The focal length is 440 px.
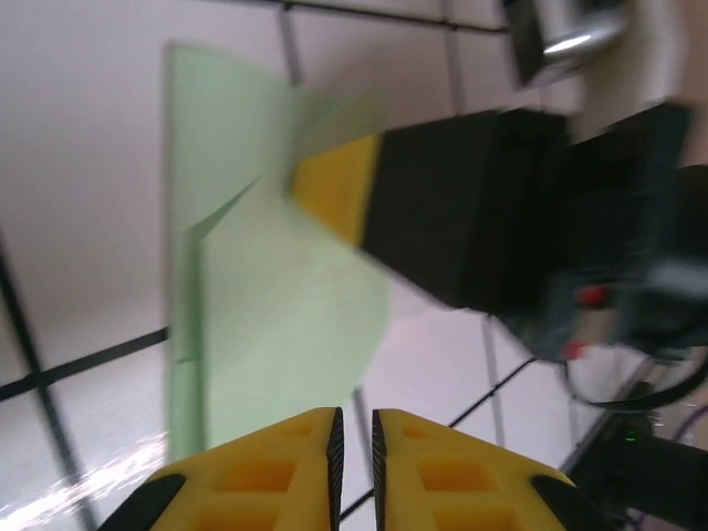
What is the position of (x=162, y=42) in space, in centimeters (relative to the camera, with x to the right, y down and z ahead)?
(-5.6, -6.7, 12.8)

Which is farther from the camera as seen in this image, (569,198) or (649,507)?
(649,507)

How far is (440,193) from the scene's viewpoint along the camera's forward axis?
0.120 metres

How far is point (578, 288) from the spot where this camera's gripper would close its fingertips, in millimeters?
63

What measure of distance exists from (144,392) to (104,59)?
95mm

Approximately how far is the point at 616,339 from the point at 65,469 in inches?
5.89

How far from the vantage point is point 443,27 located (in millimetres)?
215

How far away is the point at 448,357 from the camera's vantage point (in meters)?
0.227

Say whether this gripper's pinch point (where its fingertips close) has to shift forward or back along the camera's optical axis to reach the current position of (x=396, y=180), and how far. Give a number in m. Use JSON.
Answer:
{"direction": "forward", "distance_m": 0.030}

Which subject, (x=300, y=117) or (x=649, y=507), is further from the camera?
(x=649, y=507)

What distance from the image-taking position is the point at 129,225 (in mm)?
125

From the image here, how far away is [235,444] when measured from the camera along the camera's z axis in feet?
0.238

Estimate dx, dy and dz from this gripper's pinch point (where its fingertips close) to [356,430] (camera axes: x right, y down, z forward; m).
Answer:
(0.001, 0.035, 0.092)

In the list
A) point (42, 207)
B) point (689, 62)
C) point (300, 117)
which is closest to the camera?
point (42, 207)

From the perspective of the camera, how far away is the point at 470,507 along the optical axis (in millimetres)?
57

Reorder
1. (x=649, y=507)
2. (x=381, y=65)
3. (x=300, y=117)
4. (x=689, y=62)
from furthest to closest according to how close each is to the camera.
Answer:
(x=689, y=62)
(x=649, y=507)
(x=381, y=65)
(x=300, y=117)

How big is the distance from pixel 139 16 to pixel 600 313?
0.150 metres

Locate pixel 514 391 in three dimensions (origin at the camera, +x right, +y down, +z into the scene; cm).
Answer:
(10.2, 7.7, 27.4)

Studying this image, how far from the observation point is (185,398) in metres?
0.137

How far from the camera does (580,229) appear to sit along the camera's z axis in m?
0.103

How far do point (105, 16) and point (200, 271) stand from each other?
0.248ft

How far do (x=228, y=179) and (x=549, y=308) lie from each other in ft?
0.341

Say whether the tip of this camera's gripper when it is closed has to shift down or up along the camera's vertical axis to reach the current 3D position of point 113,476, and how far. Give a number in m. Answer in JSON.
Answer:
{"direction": "down", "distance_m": 0.025}

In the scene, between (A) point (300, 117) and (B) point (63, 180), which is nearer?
(B) point (63, 180)

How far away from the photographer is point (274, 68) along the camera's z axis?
0.153 metres

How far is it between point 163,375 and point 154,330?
0.047ft

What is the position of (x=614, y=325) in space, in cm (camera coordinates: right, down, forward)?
(6.7, 1.5, 11.1)
